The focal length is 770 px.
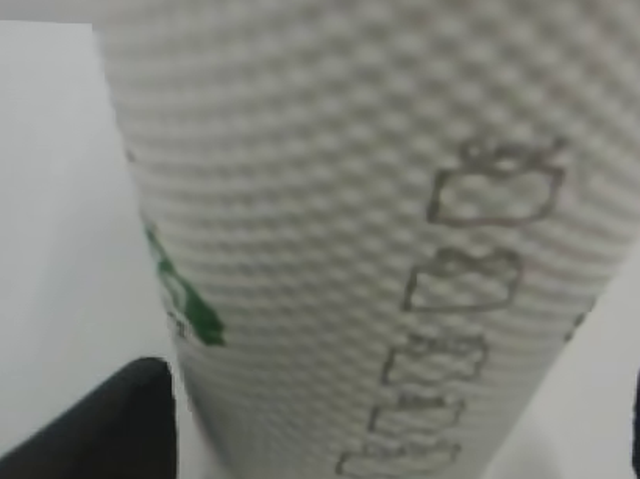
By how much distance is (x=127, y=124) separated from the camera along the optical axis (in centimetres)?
8.6

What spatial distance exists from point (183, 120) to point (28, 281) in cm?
11.9

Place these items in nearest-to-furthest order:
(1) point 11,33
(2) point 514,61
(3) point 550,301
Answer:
(2) point 514,61 → (3) point 550,301 → (1) point 11,33

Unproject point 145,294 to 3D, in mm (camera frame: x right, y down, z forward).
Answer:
(-39, 12, 179)

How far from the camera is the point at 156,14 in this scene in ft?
0.218

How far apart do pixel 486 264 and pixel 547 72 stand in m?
0.024

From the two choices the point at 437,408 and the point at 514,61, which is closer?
the point at 514,61

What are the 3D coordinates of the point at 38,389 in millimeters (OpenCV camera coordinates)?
(-55, 29, 158)

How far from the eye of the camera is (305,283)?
3.23 inches

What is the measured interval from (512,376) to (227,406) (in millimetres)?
41

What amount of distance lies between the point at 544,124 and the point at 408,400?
1.82 inches

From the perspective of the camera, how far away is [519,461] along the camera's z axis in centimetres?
15.4

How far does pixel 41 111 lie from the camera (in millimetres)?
228

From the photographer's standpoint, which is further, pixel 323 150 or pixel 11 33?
pixel 11 33

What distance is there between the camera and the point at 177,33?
2.60 inches

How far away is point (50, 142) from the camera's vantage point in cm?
21.7

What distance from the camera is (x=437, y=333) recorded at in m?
0.086

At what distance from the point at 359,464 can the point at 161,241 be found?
4.3cm

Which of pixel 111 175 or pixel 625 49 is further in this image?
pixel 111 175

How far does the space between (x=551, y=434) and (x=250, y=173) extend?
113 millimetres

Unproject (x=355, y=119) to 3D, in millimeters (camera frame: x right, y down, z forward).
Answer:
(3, -10, 63)

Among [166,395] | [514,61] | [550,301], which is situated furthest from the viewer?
[166,395]

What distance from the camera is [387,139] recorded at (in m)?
0.064
